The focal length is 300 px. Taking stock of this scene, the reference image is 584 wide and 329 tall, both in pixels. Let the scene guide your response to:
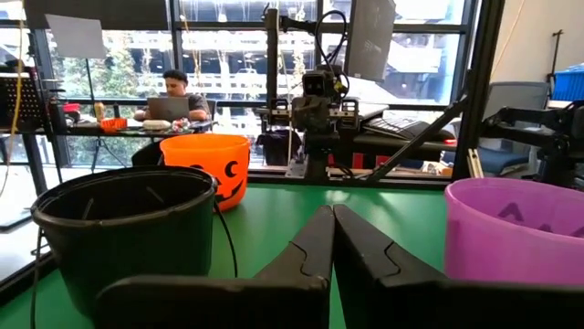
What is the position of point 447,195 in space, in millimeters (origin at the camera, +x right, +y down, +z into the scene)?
(173, 31, 333)

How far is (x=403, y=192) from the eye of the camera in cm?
71.6

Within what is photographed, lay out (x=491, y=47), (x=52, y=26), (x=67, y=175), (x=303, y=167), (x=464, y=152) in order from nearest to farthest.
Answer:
(x=491, y=47), (x=464, y=152), (x=303, y=167), (x=52, y=26), (x=67, y=175)

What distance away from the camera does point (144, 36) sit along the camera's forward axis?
325.3 cm

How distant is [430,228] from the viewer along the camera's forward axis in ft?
1.75

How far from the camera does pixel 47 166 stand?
2.66 meters

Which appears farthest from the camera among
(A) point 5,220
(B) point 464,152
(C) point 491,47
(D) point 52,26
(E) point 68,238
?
(D) point 52,26

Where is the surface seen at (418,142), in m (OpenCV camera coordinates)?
(0.299, -0.061, 0.713)

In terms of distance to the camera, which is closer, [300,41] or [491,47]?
[491,47]

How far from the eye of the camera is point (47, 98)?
1915 mm

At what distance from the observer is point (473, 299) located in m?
0.03

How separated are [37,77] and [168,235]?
2.27 m

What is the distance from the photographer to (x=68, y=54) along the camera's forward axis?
9.984ft

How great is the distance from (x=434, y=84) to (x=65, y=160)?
4434mm

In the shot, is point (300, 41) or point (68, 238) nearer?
point (68, 238)

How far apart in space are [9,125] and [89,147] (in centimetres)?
166.2

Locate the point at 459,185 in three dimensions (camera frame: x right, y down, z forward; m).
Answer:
(0.213, 0.024, 0.380)

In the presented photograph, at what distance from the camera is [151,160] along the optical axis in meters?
2.36

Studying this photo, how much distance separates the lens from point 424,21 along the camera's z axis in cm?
313.6

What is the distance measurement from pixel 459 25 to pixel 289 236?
3569 mm

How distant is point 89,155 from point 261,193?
12.124ft

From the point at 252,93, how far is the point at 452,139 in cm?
268.5
